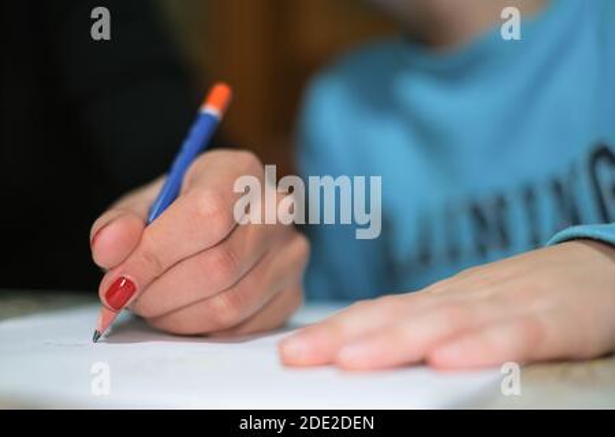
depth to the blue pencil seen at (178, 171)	53.6 centimeters.
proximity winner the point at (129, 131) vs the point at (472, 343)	The point at (472, 343).
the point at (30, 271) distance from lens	80.4 centimeters.
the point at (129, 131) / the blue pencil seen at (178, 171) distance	24.4 centimeters.
